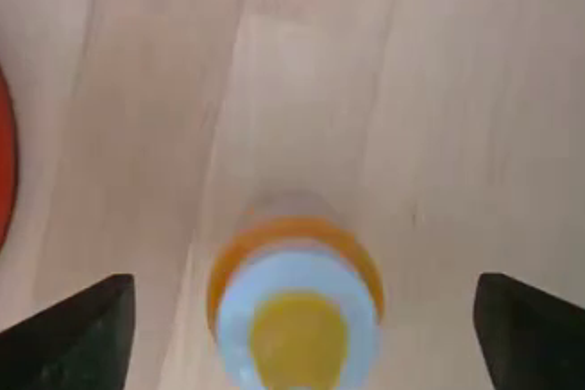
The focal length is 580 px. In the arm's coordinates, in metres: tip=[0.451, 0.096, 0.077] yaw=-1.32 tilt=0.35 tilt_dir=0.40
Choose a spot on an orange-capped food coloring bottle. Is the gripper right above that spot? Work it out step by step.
Orange-capped food coloring bottle: at (296, 317)
Going straight down, the gripper lands at: (312, 300)
Gap right in the picture ≈ -0.003 m
Gap up in the picture ≈ 0.004 m
Picture right, in the arm's axes = (cos(yaw), sin(yaw)) = (cos(-1.32), sin(-1.32)) = (0.248, -0.969)
Picture up, in the arm's axes = (-sin(yaw), cos(yaw)) = (0.969, 0.248)
Move = gap right × picture right + gap up × picture up = -0.003 × (0.248, -0.969) + 0.004 × (0.969, 0.248) = (0.003, 0.004) m
Goal = tip + move = (0.451, 0.096) + (0.003, 0.004) = (0.454, 0.100) m
Distance to move = √(0.003² + 0.004²) = 0.005 m
Lined up (within 0.02 m)? 0.005 < 0.02, so yes
